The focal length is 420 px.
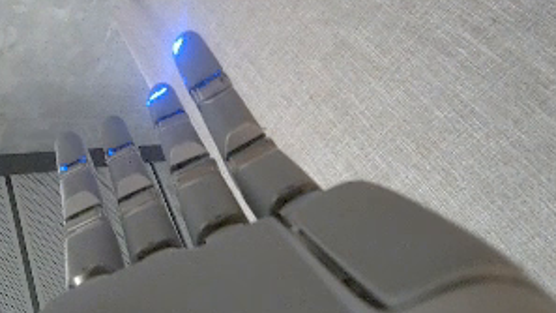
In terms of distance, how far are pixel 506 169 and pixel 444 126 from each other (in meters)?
0.059

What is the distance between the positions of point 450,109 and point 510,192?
3.20 inches

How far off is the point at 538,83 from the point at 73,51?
994mm

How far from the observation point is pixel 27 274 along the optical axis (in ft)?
3.502

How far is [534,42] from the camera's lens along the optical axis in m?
0.425

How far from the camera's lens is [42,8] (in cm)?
88.6

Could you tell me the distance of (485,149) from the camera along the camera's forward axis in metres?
0.444

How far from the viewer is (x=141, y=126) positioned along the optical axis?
4.861 ft

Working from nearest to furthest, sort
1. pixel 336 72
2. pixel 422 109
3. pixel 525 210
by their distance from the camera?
pixel 525 210
pixel 422 109
pixel 336 72

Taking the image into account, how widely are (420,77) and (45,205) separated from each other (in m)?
1.149

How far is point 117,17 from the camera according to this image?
0.883 m

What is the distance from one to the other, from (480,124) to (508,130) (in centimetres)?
2.0

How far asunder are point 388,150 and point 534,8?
0.159 meters

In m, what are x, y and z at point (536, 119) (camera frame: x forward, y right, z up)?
(0.424, 0.198, 0.029)

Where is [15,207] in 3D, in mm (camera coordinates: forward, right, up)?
(1137, -803, -149)

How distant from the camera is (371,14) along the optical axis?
51.2cm

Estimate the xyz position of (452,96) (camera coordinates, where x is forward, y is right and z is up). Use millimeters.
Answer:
(462, 152, 52)

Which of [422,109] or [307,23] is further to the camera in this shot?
[307,23]

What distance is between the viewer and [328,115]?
0.542 m

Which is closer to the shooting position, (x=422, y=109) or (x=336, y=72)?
(x=422, y=109)

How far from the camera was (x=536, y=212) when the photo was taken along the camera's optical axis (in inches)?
16.62

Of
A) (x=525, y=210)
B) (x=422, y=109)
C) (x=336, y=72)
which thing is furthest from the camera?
(x=336, y=72)
